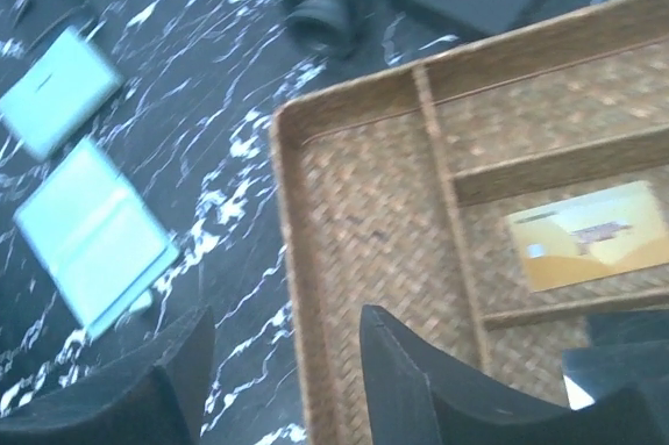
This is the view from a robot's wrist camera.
The tan-orange credit card, relative to the gripper: left side or right side? right
Measured only along the gripper's pointing direction, how far away from the fingertips is the tan-orange credit card? Answer in inches. 4.9
How much farther forward along the tool axis is the wicker tray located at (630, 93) than the fingertips? Answer in inches. 8.2
am i left of the wicker tray
Reply YES or NO. YES
